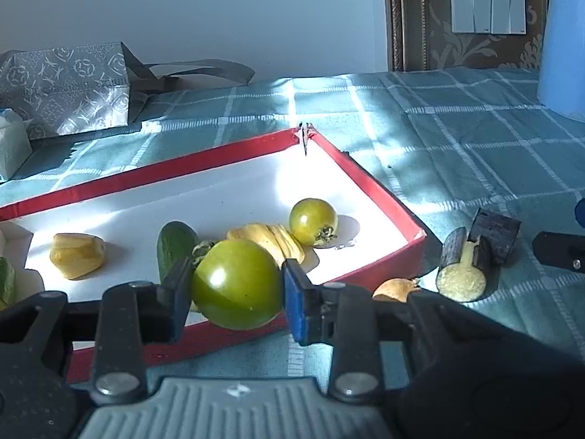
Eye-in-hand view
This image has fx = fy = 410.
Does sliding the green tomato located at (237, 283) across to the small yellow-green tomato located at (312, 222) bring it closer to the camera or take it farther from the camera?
farther
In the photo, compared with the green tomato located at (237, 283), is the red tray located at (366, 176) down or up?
up
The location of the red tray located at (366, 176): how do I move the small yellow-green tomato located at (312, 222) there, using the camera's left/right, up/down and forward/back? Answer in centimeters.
right 4.7 centimeters, up 3.1 centimeters and forward 2.6 centimeters
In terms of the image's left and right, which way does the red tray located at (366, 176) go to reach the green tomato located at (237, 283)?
left
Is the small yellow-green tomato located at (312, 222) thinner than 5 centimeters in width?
yes
